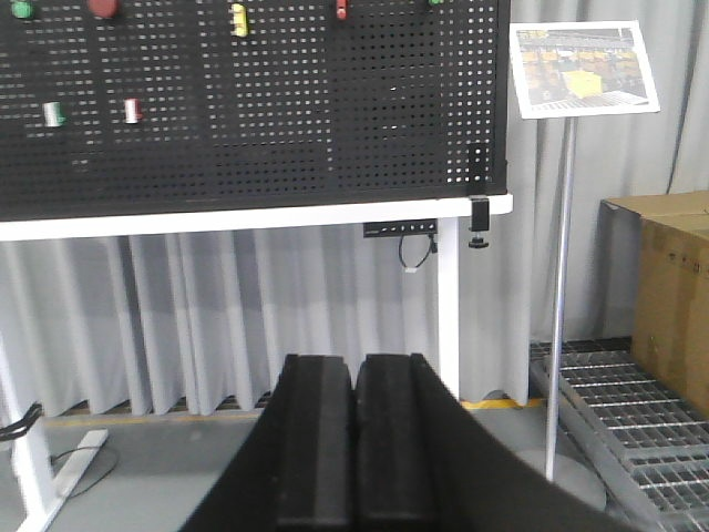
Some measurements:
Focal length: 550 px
From where the picture was taken, pixel column 105, row 501 is about 1.49 m away.
In this photo, of pixel column 459, row 428 and pixel column 60, row 146, the more distant one is pixel column 60, row 146.
Measured from the camera, pixel column 285, row 239 is 1.69 m away.
Pixel column 564, row 460 sits 1.52 m from the camera.
Of pixel column 386, row 245 and pixel column 37, row 418, the one farther from the camera is pixel column 386, row 245.
